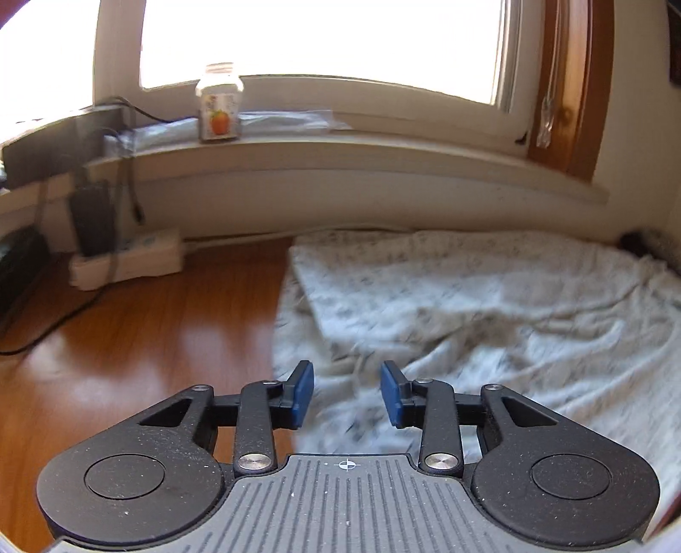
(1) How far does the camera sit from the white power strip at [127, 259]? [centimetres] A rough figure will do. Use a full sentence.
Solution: The white power strip at [127, 259] appears at a camera distance of 24cm.
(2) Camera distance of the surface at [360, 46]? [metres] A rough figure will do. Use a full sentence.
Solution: Seen from the camera, the surface at [360, 46] lies at a depth of 0.35m.
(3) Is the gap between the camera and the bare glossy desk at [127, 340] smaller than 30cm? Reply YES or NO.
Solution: YES
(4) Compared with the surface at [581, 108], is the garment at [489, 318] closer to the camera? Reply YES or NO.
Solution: YES
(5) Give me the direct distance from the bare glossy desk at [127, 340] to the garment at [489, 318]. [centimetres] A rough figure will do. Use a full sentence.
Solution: From the bare glossy desk at [127, 340] to the garment at [489, 318] it is 29cm.
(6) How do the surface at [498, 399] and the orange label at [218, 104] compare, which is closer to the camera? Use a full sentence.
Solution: Of the surface at [498, 399] and the orange label at [218, 104], the camera is closer to the surface at [498, 399].
